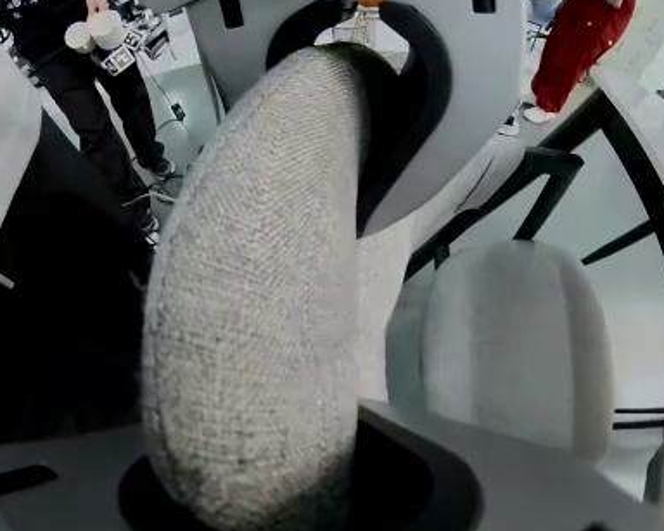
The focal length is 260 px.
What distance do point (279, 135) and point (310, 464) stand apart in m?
0.097

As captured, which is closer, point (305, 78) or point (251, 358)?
point (251, 358)

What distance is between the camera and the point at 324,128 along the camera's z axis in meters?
0.084

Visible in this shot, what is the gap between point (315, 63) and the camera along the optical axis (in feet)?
0.276

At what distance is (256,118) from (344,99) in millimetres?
39

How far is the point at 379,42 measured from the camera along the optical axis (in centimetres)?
159.4

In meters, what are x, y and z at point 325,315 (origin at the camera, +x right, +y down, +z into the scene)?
(-0.002, 0.015, 0.077)

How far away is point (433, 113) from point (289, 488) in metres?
0.135

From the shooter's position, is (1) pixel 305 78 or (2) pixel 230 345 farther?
(1) pixel 305 78

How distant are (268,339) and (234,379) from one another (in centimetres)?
1.3

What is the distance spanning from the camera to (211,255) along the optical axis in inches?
2.40

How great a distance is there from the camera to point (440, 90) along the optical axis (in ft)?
0.273

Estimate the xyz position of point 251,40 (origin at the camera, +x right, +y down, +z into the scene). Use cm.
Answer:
(-2.4, -7.3, 6.7)

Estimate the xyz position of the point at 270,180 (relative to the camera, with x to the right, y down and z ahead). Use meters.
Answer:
(-0.017, -0.024, 0.070)

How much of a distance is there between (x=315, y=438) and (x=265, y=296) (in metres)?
0.043

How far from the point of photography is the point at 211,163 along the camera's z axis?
66mm

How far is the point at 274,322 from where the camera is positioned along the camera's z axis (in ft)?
0.212

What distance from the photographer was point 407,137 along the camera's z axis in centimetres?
10.1

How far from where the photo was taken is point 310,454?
0.063m

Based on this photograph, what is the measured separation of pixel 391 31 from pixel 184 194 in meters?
2.255
